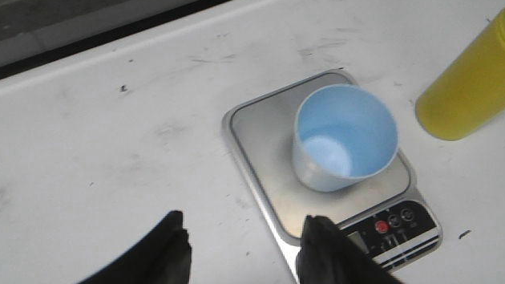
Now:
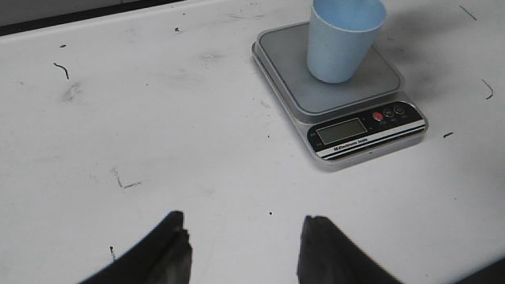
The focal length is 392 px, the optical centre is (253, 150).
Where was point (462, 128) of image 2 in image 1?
[481, 222]
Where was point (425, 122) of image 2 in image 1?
[439, 231]
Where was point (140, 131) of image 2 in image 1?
[84, 263]
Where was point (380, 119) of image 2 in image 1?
[384, 231]
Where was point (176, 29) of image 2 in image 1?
[123, 87]
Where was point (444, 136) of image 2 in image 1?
[460, 237]
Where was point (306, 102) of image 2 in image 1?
[290, 222]
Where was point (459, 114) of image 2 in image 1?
[479, 199]
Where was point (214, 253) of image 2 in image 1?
out of view
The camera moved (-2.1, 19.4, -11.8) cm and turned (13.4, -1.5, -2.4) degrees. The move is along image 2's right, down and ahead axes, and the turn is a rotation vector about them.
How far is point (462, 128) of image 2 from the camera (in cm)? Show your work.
In image 1: (481, 222)
Lens distortion: small
Corrected for the turn = (481, 222) rotated by (-13.4, 1.5, 2.4) degrees = (508, 336)
Shift in y = 336 − 128 = 208 px
Pixels from centre = 336 − 150 = 186 px
Depth = (focal length × move down − pixels from centre × move ahead) ÷ shift = (392 × 19.4 − 186 × (-11.8)) ÷ 208 = (7604.8 − (-2194.8)) ÷ 208 = 9799.6 ÷ 208 = 47.1 cm
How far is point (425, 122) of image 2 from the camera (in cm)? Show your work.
In image 1: (439, 231)
Lens distortion: small
Corrected for the turn = (439, 231) rotated by (-13.4, 1.5, 2.4) degrees = (462, 344)
Shift in y = 344 − 122 = 222 px
Pixels from centre = 344 − 150 = 194 px
Depth = (focal length × move down − pixels from centre × move ahead) ÷ shift = (392 × 19.4 − 194 × (-11.8)) ÷ 222 = (7604.8 − (-2289.2)) ÷ 222 = 9894 ÷ 222 = 44.6 cm
